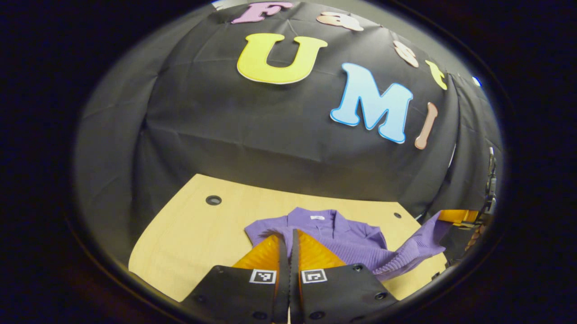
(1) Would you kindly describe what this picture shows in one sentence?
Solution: A fisheye view shows a purple collared shirt on a light wood-coloured table, with orange-tipped gripper fingers in front and colourful letters on a black backdrop behind.
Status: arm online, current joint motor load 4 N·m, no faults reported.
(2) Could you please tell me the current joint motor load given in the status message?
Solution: The current joint motor load is 4 N·m.
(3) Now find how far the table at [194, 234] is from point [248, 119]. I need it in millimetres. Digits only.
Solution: 485
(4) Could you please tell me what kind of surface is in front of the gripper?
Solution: It is a light wood-coloured tabletop.
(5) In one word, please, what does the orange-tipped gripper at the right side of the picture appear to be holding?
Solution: Shirt
